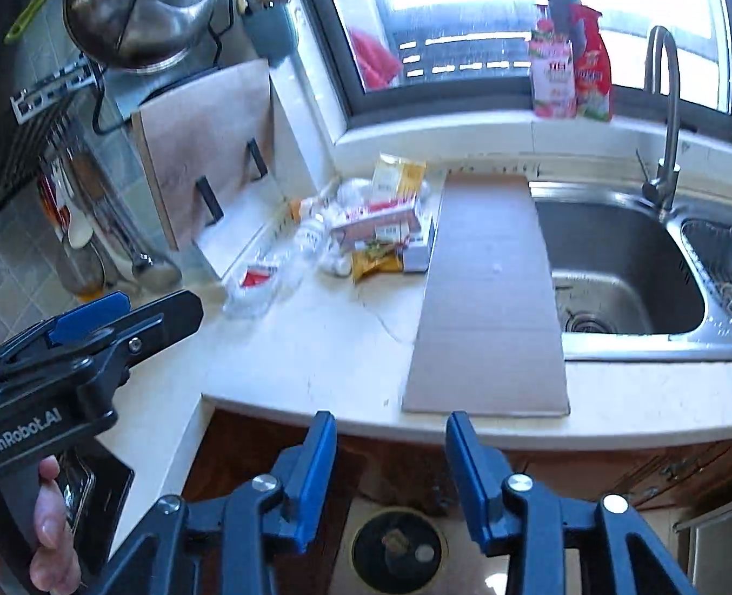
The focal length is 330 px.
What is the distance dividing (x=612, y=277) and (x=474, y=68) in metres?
0.566

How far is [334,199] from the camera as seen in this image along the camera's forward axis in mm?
705

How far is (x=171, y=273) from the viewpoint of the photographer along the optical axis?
0.545 metres

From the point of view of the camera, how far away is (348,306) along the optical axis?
44.8 cm

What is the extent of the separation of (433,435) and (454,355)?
0.087 meters

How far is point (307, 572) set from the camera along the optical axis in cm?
63.4

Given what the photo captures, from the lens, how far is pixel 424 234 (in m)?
0.462

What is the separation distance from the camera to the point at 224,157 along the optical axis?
0.469 m

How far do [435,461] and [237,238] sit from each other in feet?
1.642

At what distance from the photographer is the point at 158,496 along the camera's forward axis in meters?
0.313

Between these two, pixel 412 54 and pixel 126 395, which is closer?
pixel 126 395

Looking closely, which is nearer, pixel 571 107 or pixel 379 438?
pixel 379 438

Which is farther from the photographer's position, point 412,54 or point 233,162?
point 412,54

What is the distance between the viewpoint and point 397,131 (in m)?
0.639

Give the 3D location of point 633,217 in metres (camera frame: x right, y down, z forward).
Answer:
(0.495, -0.169, 0.459)

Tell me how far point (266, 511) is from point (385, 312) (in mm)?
356

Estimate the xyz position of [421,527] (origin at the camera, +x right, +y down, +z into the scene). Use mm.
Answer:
(144, 626, 739)

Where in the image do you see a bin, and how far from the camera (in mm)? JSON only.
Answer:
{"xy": [399, 549], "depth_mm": 742}
